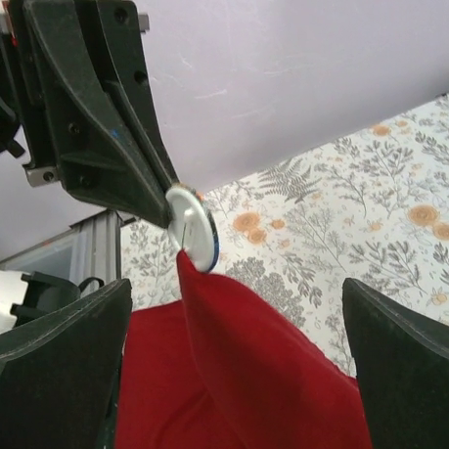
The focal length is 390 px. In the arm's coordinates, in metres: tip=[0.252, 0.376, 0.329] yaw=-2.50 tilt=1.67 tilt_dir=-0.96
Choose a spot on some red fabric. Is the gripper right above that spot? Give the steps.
Red fabric: at (220, 359)
Spot straight below the gripper: (269, 357)
Gap right in the picture ≈ -0.027 m
Gap up in the picture ≈ 0.008 m
Picture right, in the arm's axes = (cos(yaw), sin(yaw)) = (cos(-2.50), sin(-2.50)) = (-0.801, -0.598)
Picture up, in the arm's axes = (-sin(yaw), cos(yaw)) = (0.598, -0.801)
Move = gap right × picture right + gap up × picture up = -0.027 × (-0.801, -0.598) + 0.008 × (0.598, -0.801) = (0.026, 0.010) m
Target = tip + move = (0.252, 0.376) + (0.026, 0.010) = (0.278, 0.386) m
Distance to move = √(0.026² + 0.010²) = 0.028 m
Lined up (within 0.02 m)? 0.028 ≥ 0.02, so no
